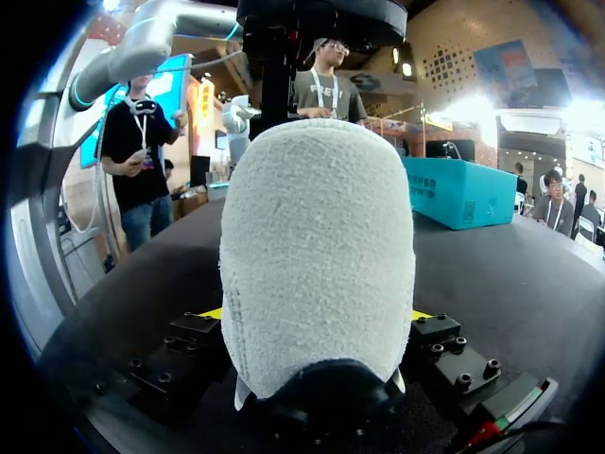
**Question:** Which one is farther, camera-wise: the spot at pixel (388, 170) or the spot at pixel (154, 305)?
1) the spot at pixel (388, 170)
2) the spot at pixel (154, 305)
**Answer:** 2

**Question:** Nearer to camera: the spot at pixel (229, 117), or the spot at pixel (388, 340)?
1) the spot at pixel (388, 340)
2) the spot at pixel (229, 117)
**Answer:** 1

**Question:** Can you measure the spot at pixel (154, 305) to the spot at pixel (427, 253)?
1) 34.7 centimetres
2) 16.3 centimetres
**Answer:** 1

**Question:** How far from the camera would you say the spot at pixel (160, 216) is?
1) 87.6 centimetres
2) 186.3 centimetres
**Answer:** 1

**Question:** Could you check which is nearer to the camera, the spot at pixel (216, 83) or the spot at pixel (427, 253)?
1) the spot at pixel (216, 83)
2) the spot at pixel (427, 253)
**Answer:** 2

